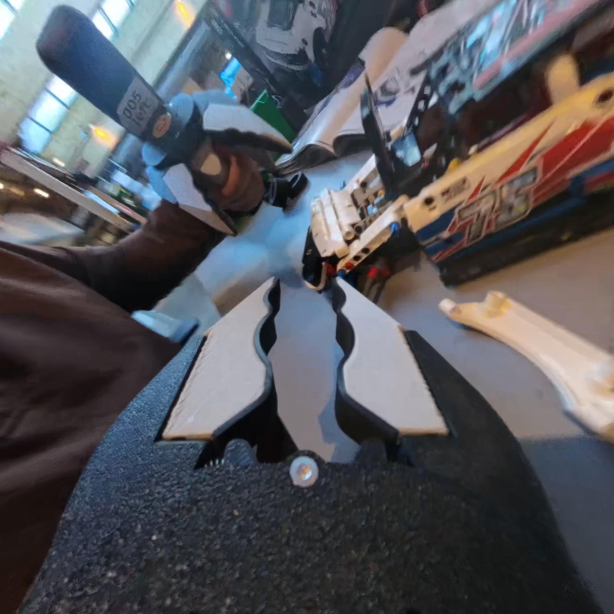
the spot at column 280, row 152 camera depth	0.200 metres
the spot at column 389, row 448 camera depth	0.065 metres
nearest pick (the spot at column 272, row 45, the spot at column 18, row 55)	the spot at column 272, row 45
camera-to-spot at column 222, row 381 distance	0.075 metres
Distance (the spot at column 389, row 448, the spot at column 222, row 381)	0.049 metres
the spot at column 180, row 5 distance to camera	4.457 metres
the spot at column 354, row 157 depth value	0.331 metres
